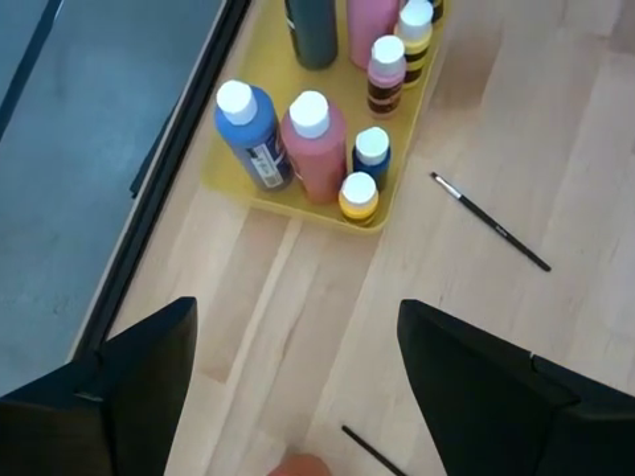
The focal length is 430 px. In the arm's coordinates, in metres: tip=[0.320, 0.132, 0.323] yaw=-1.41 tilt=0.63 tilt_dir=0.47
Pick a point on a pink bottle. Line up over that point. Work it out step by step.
Pink bottle: pixel (312, 127)
Spot straight below the gripper: (340, 342)
Gap right in the image ≈ -0.008 m
Gap up in the image ≈ 0.147 m
Image right, in the arm's axes = (cos(yaw), sin(yaw)) = (cos(-1.41), sin(-1.41)) = (0.160, -0.987)
Image up, in the arm's axes = (-sin(yaw), cos(yaw)) = (0.987, 0.160)
Move = gap right * image right + gap up * image up = -0.008 * (0.160, -0.987) + 0.147 * (0.987, 0.160) = (0.144, 0.031) m
New position = tip + move = (0.320, 0.132) + (0.144, 0.031) = (0.464, 0.163) m
Length of the move = sqrt(0.144^2 + 0.031^2) = 0.147 m
Lined up before the move (within 0.02 m)? 0.147 >= 0.02, so no
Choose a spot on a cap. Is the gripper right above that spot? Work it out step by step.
Cap: pixel (236, 99)
Spot straight below the gripper: (340, 342)
Gap right in the image ≈ -0.062 m
Gap up in the image ≈ 0.172 m
Image right, in the arm's axes = (cos(yaw), sin(yaw)) = (cos(-1.41), sin(-1.41)) = (0.160, -0.987)
Image up, in the arm's axes = (-sin(yaw), cos(yaw)) = (0.987, 0.160)
Move = gap right * image right + gap up * image up = -0.062 * (0.160, -0.987) + 0.172 * (0.987, 0.160) = (0.160, 0.089) m
New position = tip + move = (0.320, 0.132) + (0.160, 0.089) = (0.480, 0.221) m
Length of the move = sqrt(0.160^2 + 0.089^2) = 0.183 m
Lined up (within 0.02 m)? 0.183 >= 0.02, so no
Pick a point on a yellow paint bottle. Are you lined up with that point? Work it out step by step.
Yellow paint bottle: pixel (360, 196)
Spot straight below the gripper: (340, 342)
Gap right in the image ≈ 0.024 m
Gap up in the image ≈ 0.113 m
Image right, in the arm's axes = (cos(yaw), sin(yaw)) = (cos(-1.41), sin(-1.41)) = (0.160, -0.987)
Image up, in the arm's axes = (-sin(yaw), cos(yaw)) = (0.987, 0.160)
Move = gap right * image right + gap up * image up = 0.024 * (0.160, -0.987) + 0.113 * (0.987, 0.160) = (0.115, -0.006) m
New position = tip + move = (0.320, 0.132) + (0.115, -0.006) = (0.435, 0.126) m
Length of the move = sqrt(0.115^2 + (-0.006)^2) = 0.115 m
Lined up (within 0.02 m)? 0.115 >= 0.02, so no
